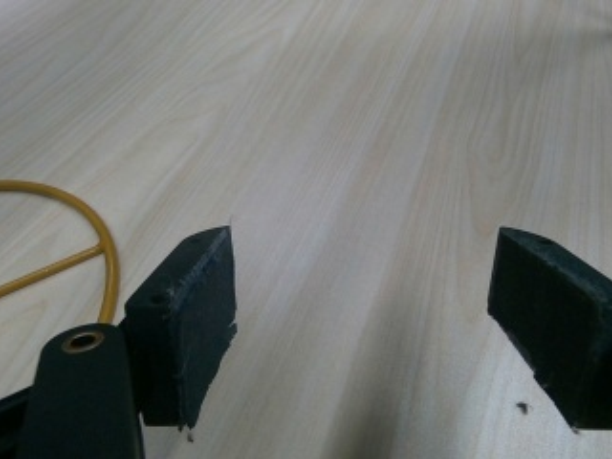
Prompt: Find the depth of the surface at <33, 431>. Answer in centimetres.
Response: 5 cm from the camera.

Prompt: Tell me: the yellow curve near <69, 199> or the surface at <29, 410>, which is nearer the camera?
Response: It's the surface at <29, 410>.

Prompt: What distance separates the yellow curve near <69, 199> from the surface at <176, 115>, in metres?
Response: My estimate is 0.08 m.

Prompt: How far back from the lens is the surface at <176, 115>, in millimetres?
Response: It's about 251 mm away.

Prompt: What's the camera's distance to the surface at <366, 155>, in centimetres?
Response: Its depth is about 22 cm.

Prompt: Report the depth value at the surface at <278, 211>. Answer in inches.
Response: That's 8 in.

